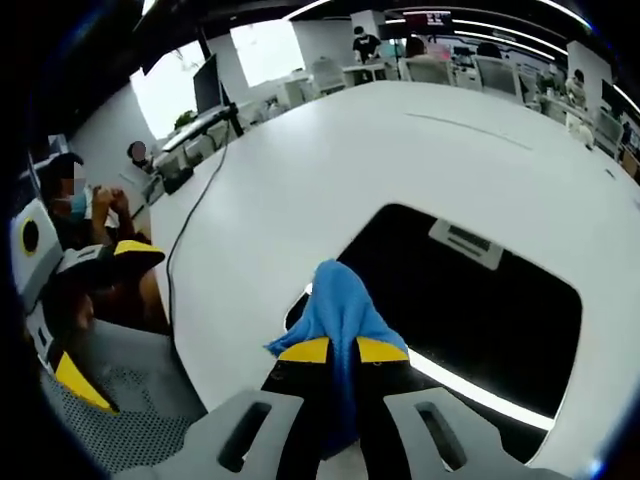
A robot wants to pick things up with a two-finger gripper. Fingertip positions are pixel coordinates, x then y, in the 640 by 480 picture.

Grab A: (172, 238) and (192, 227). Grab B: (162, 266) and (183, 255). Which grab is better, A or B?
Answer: B

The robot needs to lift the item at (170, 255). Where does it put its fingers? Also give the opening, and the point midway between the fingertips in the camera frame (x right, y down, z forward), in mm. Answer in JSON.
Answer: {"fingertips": [[162, 281], [180, 270]], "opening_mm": 39, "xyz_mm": [-206, 40, 213]}

